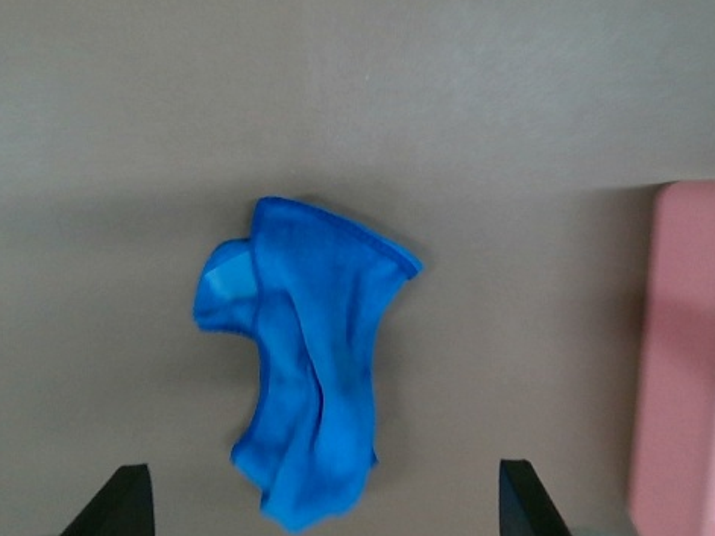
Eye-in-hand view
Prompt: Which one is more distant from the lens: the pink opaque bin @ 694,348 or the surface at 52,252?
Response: the surface at 52,252

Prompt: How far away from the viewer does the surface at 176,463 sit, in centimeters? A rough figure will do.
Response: 37 cm

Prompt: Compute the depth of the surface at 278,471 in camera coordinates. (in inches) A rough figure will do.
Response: 13 in

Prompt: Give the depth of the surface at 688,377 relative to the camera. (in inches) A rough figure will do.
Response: 11 in

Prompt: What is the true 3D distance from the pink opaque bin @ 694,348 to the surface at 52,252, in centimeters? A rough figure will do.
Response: 35 cm

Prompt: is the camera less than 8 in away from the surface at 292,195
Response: nope

